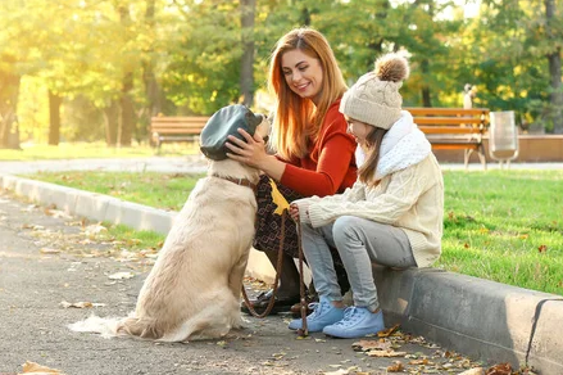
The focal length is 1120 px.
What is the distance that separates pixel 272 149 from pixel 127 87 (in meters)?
40.9

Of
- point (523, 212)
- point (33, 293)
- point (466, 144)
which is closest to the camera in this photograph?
point (33, 293)

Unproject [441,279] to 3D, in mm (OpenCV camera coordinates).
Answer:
(856, 489, 5986)

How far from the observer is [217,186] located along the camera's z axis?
6.11m

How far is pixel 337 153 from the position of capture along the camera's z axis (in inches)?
259

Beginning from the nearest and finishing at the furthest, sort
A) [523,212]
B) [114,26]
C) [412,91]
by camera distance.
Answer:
1. [523,212]
2. [114,26]
3. [412,91]

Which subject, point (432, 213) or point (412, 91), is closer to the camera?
point (432, 213)

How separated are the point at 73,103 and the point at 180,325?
6258cm

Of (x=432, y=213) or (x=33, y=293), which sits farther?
(x=33, y=293)

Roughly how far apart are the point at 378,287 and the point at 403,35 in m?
35.0

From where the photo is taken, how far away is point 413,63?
39.6 m

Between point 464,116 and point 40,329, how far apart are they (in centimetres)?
1706

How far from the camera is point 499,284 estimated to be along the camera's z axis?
18.7 feet

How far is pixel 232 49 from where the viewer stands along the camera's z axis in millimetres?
39796

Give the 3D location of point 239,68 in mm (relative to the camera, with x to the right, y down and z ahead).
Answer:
(-1692, -4743, 44552)

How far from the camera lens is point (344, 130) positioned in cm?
659

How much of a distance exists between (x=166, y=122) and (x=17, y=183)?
13.5 m

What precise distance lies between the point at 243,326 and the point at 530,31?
34.6 m

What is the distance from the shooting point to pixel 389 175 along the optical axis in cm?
627

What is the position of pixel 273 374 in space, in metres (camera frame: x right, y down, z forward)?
(-0.04, 0.88, 5.28)

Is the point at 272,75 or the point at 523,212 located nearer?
the point at 272,75

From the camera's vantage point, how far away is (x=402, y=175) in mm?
6187

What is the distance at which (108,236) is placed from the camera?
1129 centimetres
